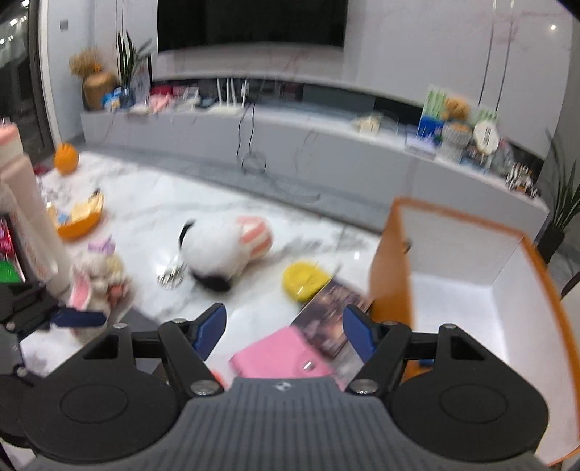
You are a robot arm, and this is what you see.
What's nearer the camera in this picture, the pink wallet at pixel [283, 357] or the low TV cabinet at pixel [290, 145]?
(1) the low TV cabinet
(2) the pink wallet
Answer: (2)
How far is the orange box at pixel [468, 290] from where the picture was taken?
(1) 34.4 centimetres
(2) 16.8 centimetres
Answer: (1)
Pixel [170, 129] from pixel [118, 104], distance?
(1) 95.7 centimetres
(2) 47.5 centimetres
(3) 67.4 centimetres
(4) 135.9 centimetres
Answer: (3)
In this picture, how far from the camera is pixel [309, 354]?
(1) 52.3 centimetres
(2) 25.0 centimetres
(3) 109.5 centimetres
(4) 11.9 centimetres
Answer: (2)
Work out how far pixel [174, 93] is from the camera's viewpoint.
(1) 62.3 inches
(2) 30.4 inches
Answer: (1)
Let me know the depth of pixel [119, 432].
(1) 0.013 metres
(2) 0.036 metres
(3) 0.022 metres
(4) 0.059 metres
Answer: (2)
